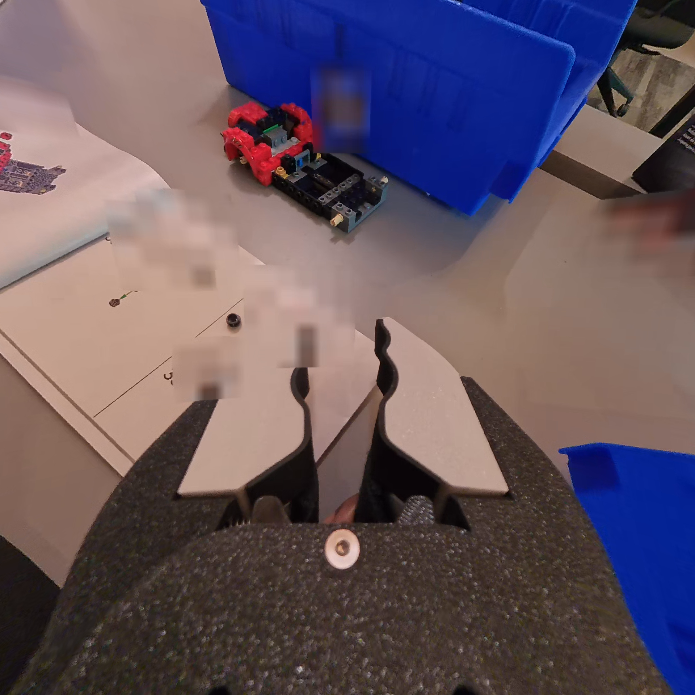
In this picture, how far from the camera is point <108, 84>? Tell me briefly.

Somewhere near 0.251 meters.

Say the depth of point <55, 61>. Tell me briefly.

That's 0.255 meters.

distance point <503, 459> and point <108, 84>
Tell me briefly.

About 0.395 meters, straight-line.

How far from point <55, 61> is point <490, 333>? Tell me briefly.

Around 0.429 meters, point to point.

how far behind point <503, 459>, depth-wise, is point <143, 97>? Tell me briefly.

About 0.182 meters.

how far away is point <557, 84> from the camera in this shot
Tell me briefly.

It's about 0.144 meters away.

